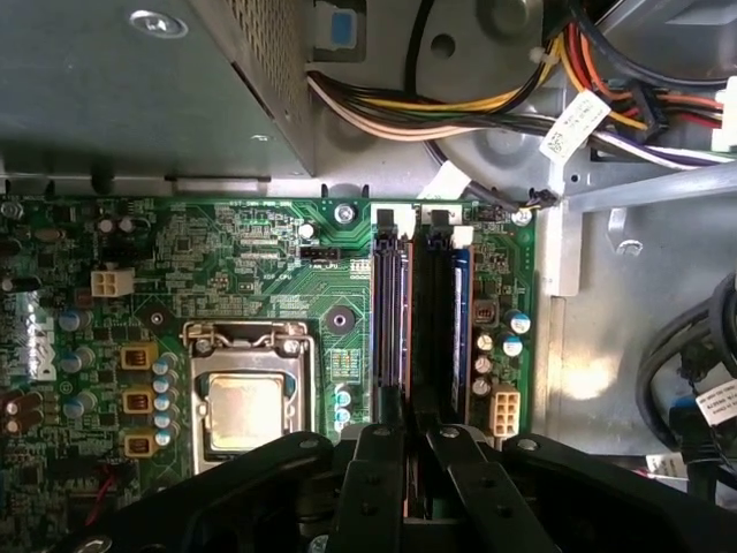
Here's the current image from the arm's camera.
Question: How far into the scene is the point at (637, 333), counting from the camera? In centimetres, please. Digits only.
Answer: 21

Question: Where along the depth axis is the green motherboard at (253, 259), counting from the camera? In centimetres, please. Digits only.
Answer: 18

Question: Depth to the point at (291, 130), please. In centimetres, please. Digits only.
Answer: 13

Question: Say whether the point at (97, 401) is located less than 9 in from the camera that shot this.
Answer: Yes

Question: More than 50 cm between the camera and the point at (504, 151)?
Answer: No

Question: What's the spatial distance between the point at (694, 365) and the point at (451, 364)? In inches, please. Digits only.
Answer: 5

